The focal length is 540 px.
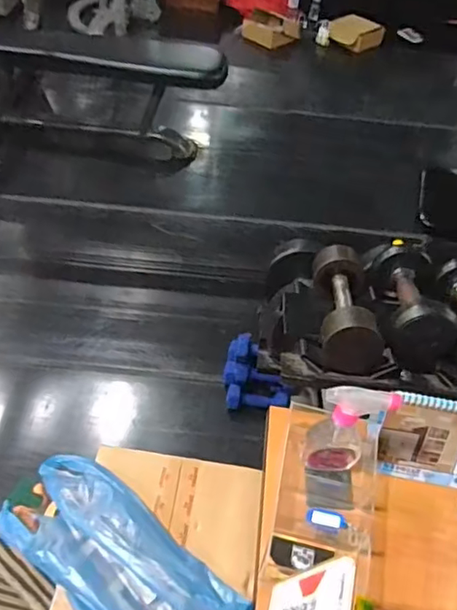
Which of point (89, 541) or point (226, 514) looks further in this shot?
point (226, 514)

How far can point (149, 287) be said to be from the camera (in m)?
2.56

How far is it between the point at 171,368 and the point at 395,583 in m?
1.32

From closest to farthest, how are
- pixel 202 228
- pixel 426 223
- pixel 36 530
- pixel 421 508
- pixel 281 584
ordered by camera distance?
pixel 281 584 < pixel 36 530 < pixel 421 508 < pixel 426 223 < pixel 202 228

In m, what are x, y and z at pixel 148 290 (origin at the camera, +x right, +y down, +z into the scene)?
(-0.378, -0.065, 2.567)

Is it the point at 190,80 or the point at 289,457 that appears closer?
the point at 289,457

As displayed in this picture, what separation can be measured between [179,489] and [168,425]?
107.0 cm

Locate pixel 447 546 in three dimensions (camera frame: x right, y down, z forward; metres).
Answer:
(0.314, 0.346, 0.766)

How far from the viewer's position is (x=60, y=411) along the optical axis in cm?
176.0

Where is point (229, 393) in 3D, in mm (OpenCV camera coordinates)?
(5, 300, 1823)

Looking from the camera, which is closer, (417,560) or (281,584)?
(281,584)

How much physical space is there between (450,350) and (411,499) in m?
0.23

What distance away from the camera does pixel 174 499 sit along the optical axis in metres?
0.83

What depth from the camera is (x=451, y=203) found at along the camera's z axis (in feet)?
6.63

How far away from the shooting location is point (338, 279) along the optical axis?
981 millimetres

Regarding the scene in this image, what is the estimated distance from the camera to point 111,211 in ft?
8.60

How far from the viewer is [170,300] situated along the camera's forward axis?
2.57m

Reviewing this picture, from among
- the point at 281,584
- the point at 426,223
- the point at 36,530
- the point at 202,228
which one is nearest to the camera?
the point at 281,584

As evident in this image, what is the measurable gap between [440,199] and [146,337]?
1.22m

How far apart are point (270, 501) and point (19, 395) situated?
1.48 m

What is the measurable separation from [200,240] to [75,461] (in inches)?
73.26

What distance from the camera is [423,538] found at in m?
0.77

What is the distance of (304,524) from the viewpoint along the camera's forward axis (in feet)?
2.43
